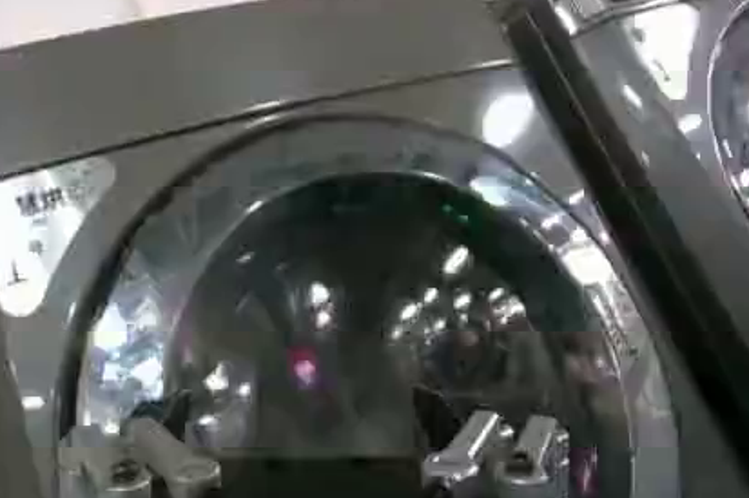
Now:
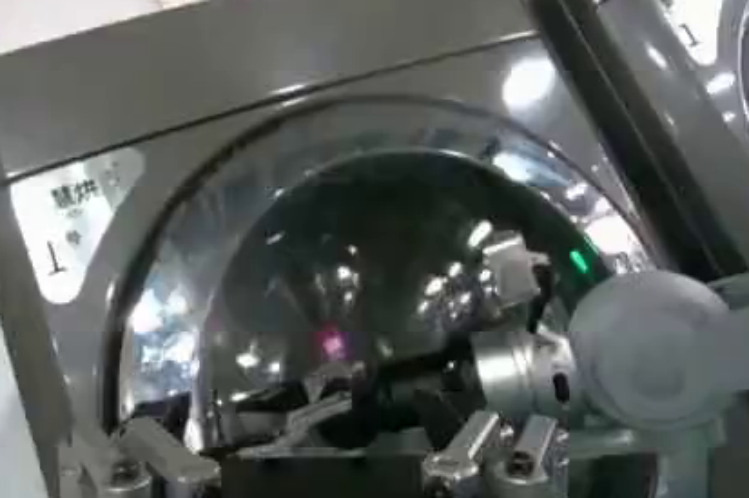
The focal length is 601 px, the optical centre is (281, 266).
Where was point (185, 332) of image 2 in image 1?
[150, 349]
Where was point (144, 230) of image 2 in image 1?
[111, 242]
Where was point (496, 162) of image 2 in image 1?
[474, 186]
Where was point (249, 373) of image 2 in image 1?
[216, 396]
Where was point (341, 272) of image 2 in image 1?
[315, 294]
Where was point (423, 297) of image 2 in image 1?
[397, 323]
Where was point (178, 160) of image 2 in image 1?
[150, 171]
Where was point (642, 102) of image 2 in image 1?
[617, 134]
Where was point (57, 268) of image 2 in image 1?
[17, 279]
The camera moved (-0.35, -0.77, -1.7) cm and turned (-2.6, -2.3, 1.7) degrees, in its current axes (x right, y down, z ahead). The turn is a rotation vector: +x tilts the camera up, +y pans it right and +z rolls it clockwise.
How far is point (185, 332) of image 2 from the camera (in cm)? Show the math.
Match in image 1: (150, 349)
Lens distortion: small
Corrected for the turn = (150, 349) rotated by (2.6, 2.3, -1.7) degrees = (178, 324)
Parallax in y = 324 - 332 = -8 px, too small to triangulate
Depth by eye: about 53.1 cm
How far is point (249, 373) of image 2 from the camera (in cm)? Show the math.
Match in image 1: (216, 396)
Lens distortion: small
Corrected for the turn = (216, 396) rotated by (2.6, 2.3, -1.7) degrees = (244, 369)
Parallax in x = 244 - 249 = -5 px, too small to triangulate
Depth by eye: about 54.0 cm
